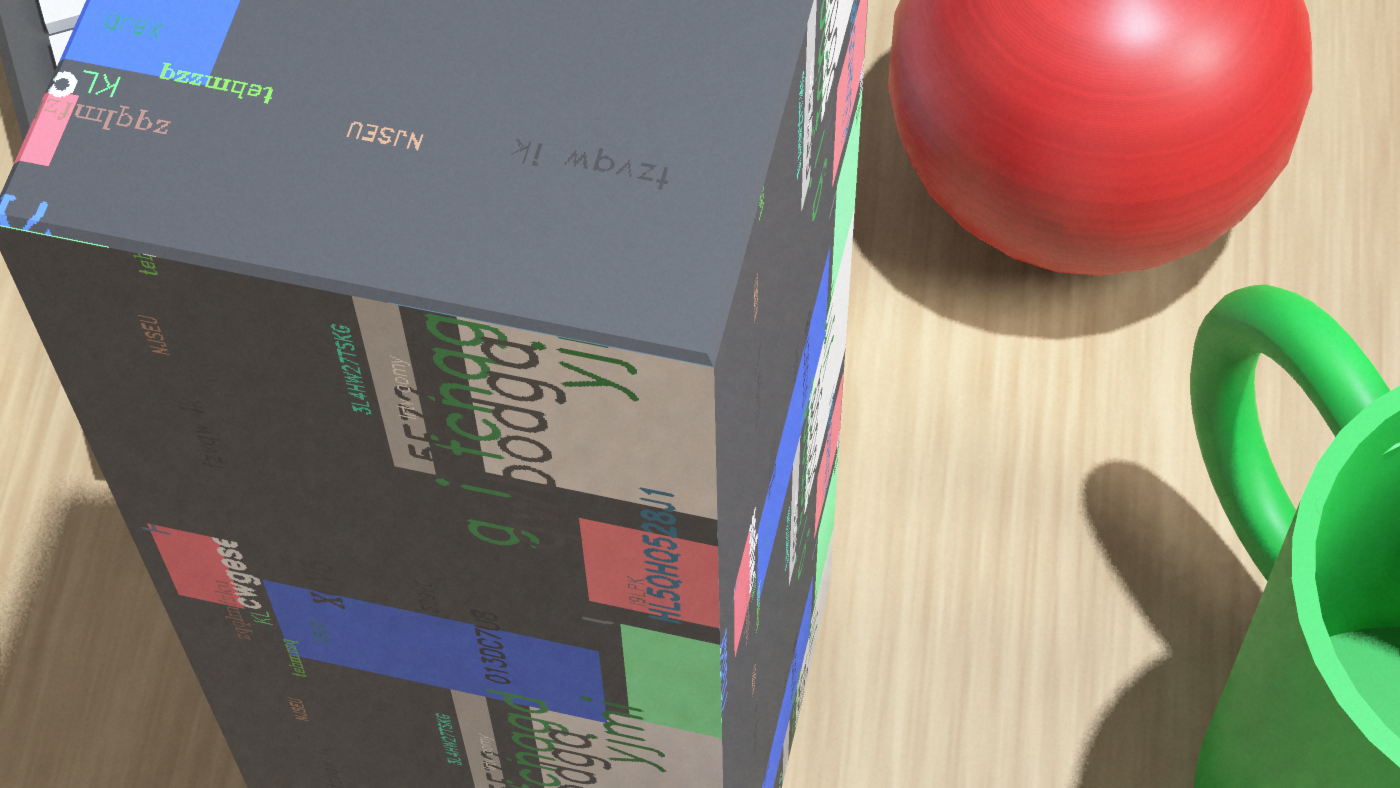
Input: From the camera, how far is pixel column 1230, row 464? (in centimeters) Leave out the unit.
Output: 40.8
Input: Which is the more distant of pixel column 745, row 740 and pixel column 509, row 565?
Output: pixel column 745, row 740
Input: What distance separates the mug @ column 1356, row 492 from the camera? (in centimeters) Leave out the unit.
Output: 36.7
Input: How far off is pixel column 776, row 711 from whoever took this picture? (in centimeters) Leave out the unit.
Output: 37.1
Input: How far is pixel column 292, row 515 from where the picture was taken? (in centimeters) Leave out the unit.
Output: 27.3
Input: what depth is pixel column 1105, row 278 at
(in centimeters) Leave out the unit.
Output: 46.0
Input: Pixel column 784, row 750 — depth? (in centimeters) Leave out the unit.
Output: 40.2
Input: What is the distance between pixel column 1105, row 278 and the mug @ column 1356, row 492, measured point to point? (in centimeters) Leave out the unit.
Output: 10.1
